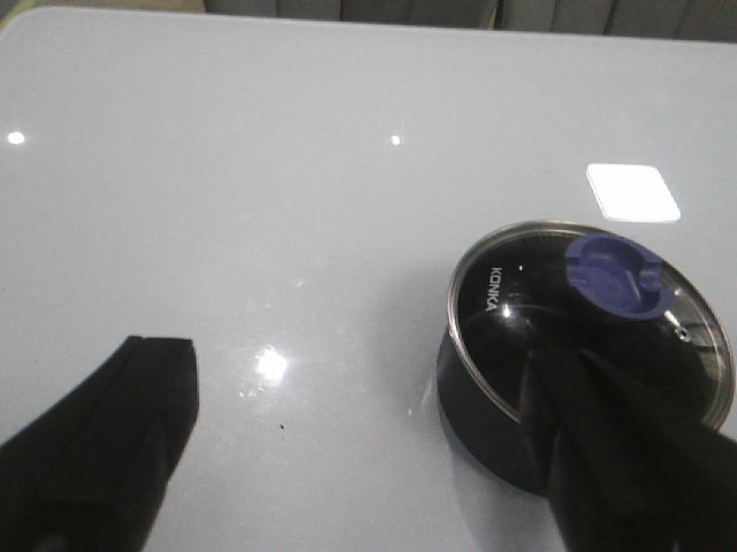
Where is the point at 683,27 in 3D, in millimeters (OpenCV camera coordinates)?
(564, -402, 1023)

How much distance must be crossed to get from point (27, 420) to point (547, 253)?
0.374 m

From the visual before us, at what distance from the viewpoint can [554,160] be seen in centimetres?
60.1

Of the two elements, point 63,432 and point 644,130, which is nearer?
point 63,432

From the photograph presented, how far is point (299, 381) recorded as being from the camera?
1.336 ft

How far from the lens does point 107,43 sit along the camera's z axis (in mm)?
681

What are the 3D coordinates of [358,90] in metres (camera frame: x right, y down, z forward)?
(-0.013, -0.187, 0.660)

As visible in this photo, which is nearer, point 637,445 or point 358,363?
point 637,445

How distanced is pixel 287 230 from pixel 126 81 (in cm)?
29.0

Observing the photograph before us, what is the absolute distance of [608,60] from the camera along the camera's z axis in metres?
0.752

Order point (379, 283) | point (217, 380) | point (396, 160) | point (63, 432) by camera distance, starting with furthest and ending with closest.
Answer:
point (396, 160), point (379, 283), point (217, 380), point (63, 432)

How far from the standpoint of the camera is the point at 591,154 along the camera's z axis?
0.612m

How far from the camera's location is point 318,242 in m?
0.498

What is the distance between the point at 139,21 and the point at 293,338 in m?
0.520

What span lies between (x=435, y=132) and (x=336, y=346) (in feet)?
0.963

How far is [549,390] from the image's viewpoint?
9.5cm

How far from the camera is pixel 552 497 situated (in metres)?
0.092

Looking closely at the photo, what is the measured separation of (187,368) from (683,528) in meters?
0.080

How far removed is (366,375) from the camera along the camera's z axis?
414mm

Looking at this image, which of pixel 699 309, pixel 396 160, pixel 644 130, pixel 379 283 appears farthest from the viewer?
pixel 644 130

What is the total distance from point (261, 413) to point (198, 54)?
1.554ft

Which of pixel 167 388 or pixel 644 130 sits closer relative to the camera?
pixel 167 388

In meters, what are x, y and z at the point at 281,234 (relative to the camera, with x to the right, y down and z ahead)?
(-0.078, -0.015, 0.501)
